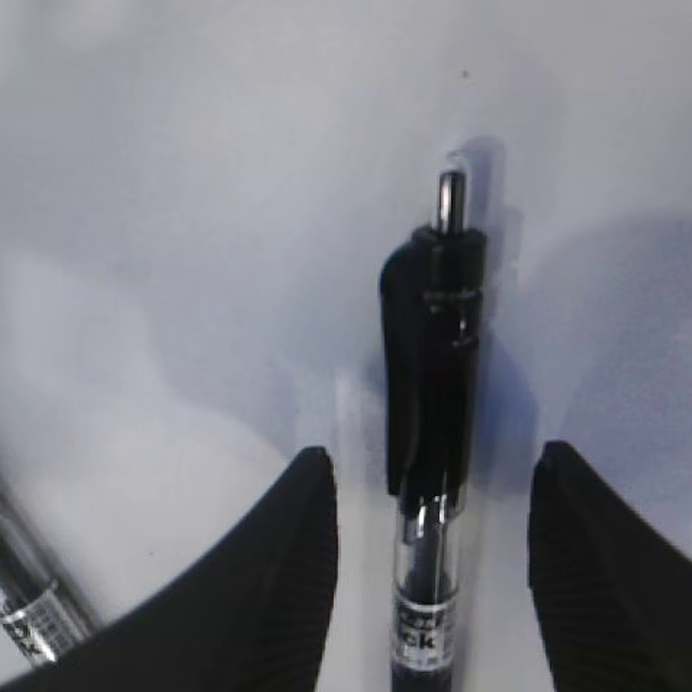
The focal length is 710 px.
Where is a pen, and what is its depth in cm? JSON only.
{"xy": [434, 431], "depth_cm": 11.4}
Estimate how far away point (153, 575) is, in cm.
14.3
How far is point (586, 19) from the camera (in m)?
0.098
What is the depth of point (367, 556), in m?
0.137
